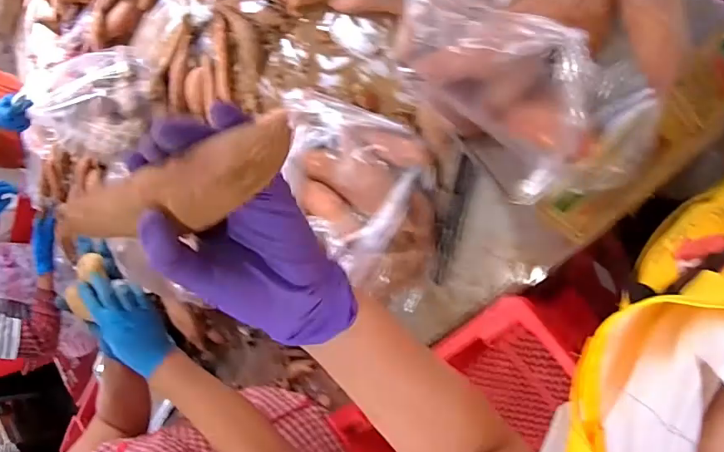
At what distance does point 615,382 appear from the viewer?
24.9 cm

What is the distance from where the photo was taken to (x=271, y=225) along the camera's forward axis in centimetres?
29.6

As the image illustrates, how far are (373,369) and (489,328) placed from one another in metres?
0.384

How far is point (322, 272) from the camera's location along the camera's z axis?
0.291 metres

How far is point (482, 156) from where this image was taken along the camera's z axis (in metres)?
0.536

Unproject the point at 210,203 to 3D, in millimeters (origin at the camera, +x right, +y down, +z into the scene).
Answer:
(-79, -9, 258)

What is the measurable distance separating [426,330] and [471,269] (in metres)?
0.129

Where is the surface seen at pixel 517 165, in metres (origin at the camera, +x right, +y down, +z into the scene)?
(0.162, -0.062, 0.514)

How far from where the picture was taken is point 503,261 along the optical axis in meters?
0.674

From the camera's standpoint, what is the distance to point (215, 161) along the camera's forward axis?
0.246 metres

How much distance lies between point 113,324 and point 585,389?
0.581 metres

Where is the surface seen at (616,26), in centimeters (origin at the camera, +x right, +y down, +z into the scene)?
(25.0, -19.1, 43.0)

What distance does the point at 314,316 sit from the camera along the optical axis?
293 millimetres

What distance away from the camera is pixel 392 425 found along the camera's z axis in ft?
1.147

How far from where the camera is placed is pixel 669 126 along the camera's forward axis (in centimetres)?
48.1

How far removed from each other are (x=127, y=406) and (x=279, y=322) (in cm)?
64.9
